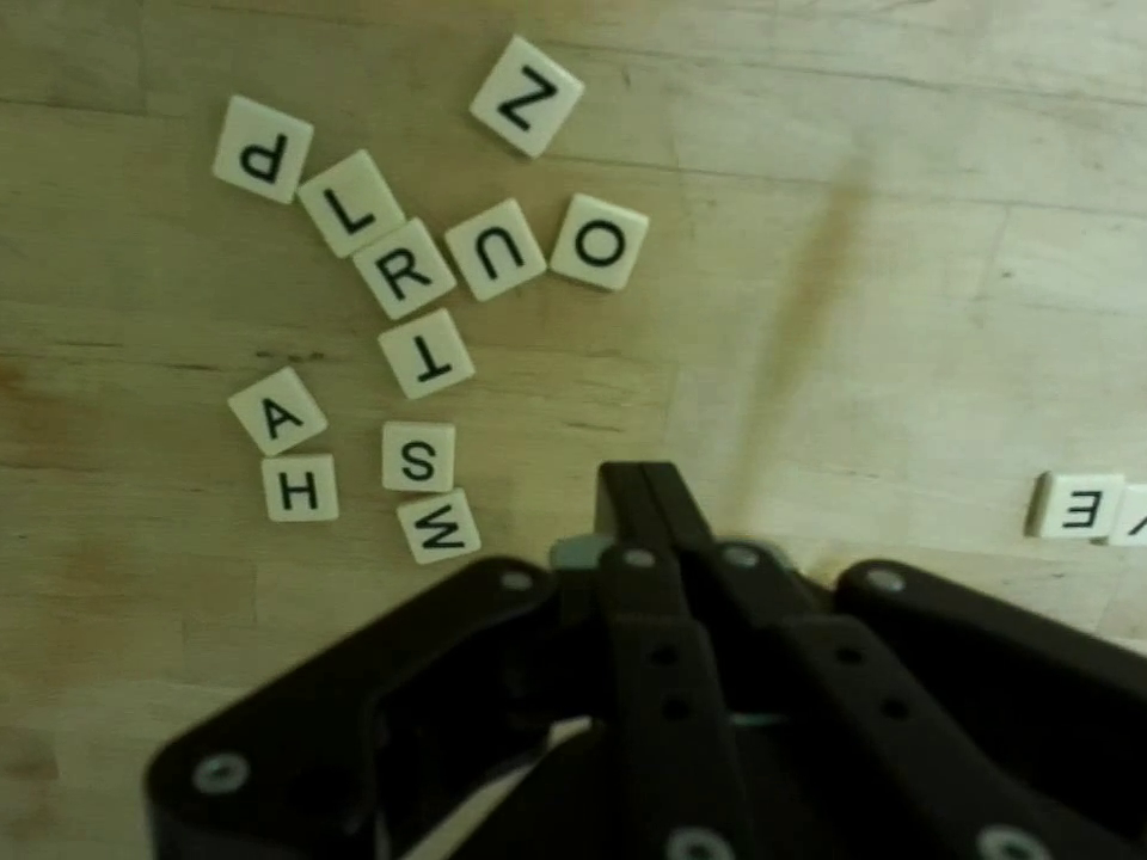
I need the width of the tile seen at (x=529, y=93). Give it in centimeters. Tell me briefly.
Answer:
A gripper closing on the tile seen at (x=529, y=93) needs an opening of about 1.9 cm.
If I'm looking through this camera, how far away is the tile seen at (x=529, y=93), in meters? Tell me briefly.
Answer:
The tile seen at (x=529, y=93) lies at roughly 0.191 m from the camera.
